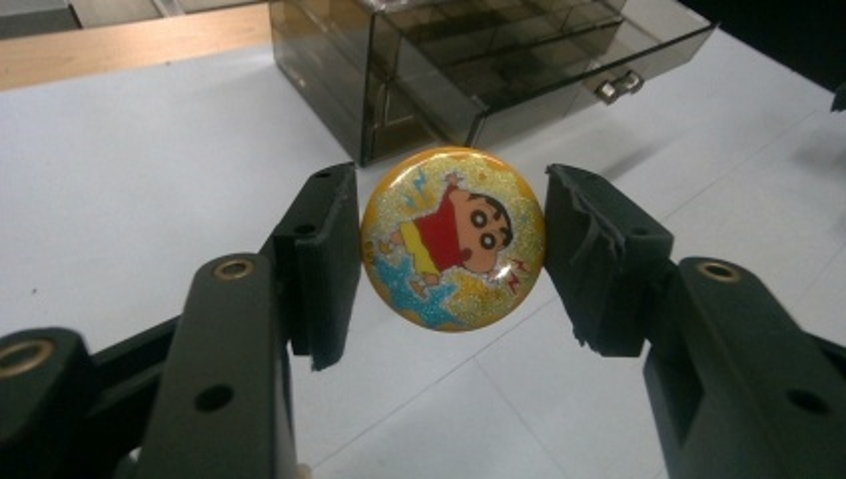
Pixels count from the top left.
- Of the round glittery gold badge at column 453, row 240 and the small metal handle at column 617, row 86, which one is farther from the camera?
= small metal handle
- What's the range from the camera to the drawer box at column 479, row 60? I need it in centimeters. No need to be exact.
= 26
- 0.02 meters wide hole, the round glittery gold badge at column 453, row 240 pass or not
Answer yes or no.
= no
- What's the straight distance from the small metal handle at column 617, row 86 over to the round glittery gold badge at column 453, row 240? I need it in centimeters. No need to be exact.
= 20
